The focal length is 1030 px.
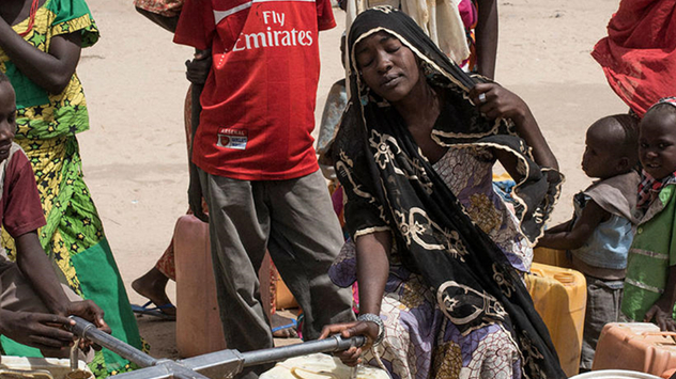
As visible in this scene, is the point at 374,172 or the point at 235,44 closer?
the point at 374,172

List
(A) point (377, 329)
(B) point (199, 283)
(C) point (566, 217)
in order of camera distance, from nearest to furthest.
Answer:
1. (A) point (377, 329)
2. (B) point (199, 283)
3. (C) point (566, 217)

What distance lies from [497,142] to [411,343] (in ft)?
2.17

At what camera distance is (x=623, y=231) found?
4255 mm

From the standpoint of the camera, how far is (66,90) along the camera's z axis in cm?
402

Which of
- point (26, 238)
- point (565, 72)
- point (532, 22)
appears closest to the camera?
point (26, 238)

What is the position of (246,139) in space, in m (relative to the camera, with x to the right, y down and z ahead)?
(-0.34, -0.19, 3.78)

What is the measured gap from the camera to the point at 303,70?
3.83 m

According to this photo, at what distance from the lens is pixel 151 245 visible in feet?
19.8

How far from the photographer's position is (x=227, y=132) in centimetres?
378

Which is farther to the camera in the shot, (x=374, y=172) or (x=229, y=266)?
(x=229, y=266)

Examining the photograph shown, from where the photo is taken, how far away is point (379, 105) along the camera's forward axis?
3193mm

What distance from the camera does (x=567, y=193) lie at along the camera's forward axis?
23.1ft

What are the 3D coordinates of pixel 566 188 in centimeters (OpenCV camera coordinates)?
(157, -1, 708)

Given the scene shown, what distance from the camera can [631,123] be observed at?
4354 mm

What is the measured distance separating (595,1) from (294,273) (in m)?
14.8

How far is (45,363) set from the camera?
291 cm

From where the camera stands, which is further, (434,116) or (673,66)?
(673,66)

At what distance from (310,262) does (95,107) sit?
19.3 ft

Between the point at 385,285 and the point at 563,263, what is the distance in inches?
65.5

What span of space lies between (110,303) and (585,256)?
1.95m

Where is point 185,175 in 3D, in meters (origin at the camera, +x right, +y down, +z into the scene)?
(-1.10, -0.10, 7.42)

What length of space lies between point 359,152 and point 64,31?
1426 mm
